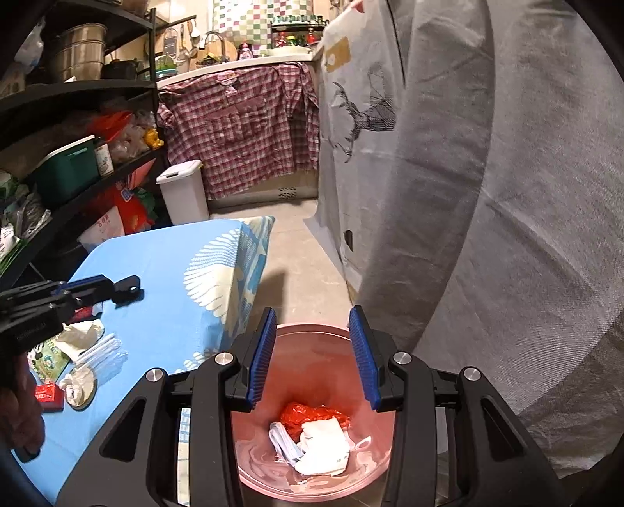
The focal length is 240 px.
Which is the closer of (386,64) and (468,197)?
(468,197)

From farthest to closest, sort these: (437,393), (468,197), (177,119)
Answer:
(177,119)
(468,197)
(437,393)

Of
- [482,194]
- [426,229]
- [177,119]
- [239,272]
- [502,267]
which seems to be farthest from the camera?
[177,119]

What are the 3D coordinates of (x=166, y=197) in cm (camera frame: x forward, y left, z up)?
(95.1, 68.2, 27.5)

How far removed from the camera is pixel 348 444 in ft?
1.09

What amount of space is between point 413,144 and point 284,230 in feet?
3.03

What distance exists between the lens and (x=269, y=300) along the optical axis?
763mm

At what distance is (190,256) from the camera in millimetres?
427

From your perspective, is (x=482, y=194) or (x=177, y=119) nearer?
(x=482, y=194)

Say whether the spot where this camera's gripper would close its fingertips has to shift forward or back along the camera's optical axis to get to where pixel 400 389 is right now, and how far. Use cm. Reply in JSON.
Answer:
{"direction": "back", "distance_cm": 6.5}

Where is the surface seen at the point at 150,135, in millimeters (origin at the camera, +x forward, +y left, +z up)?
(902, 823, 611)

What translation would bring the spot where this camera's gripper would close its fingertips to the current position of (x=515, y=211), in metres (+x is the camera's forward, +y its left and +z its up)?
(0.011, -0.165, 0.073)

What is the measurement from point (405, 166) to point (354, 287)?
445mm

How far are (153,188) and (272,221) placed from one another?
0.83 metres

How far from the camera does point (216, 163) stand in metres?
1.10

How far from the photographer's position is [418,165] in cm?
23.7

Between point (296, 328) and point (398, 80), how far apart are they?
398 millimetres

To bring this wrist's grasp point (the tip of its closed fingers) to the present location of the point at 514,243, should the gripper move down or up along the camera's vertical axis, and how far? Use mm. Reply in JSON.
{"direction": "up", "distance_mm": 47}

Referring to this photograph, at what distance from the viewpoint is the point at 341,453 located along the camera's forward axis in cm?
30.7

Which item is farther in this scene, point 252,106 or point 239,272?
point 252,106

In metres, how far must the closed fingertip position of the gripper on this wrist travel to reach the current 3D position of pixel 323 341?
0.23

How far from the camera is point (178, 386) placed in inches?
2.54

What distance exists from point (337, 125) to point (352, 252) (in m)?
0.32

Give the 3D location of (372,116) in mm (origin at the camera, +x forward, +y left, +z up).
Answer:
(353, -104, 239)

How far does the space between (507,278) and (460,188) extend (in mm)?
105

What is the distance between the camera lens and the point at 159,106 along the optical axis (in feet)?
2.78

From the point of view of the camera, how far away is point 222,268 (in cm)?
39.5
